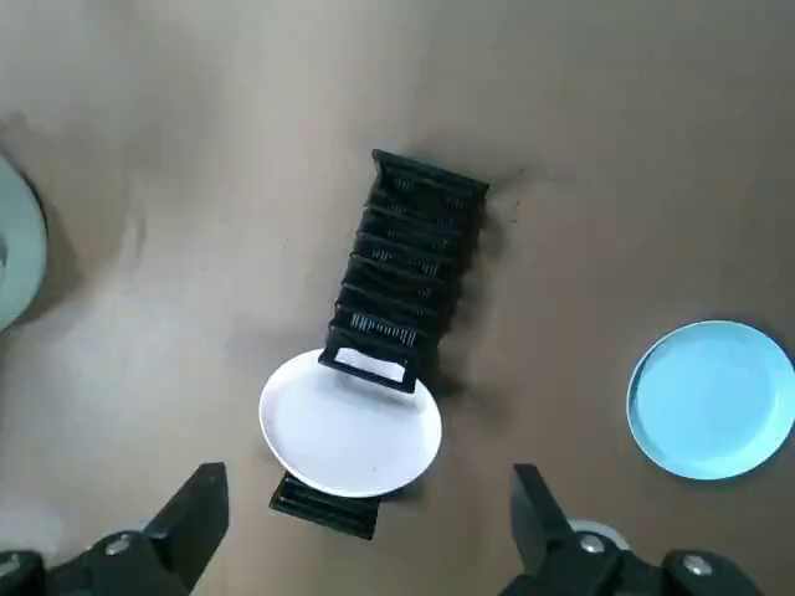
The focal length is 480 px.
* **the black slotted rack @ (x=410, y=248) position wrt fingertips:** right: 0.8in, up: 2.6in, forward: 14.5in
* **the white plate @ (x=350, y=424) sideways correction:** left: 1.7in
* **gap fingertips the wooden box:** not visible
